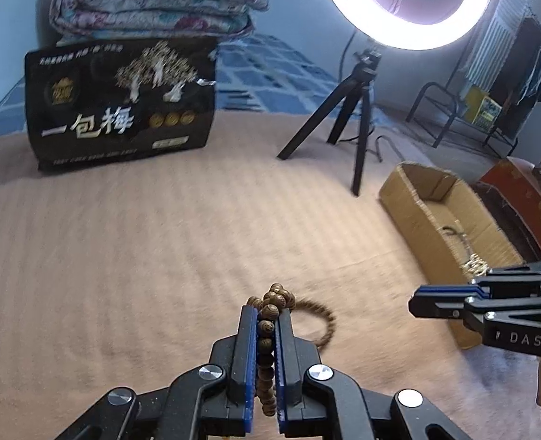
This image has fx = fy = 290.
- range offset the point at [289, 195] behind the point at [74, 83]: 4.8 in
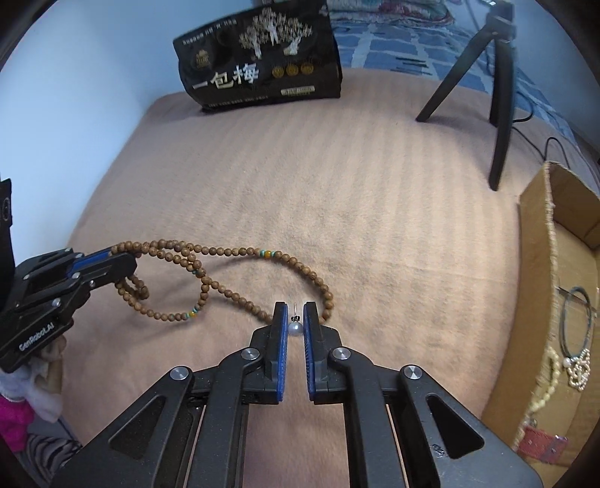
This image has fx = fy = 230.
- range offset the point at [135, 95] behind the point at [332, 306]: 8.1 in
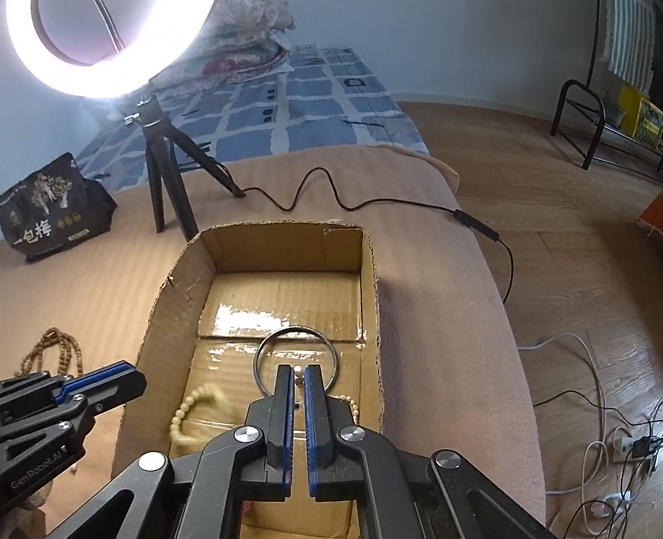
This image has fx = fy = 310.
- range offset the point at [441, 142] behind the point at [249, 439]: 41.2 in
